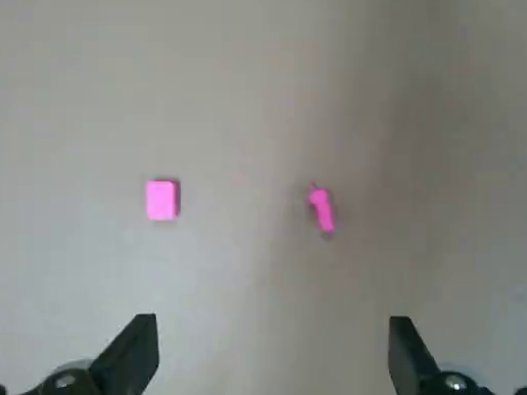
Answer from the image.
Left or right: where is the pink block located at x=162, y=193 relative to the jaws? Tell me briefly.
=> Left for the pink block located at x=162, y=193.
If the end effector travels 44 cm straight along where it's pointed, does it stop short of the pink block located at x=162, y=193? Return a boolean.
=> false
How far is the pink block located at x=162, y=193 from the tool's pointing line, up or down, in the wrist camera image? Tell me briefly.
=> Approximately 2.6 cm up.
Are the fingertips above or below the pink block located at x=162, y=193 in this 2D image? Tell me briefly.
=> The fingertips appear below the pink block located at x=162, y=193 in the 2D image.
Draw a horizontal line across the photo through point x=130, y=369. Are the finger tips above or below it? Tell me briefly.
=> The finger tips appear above point x=130, y=369 in the photo.
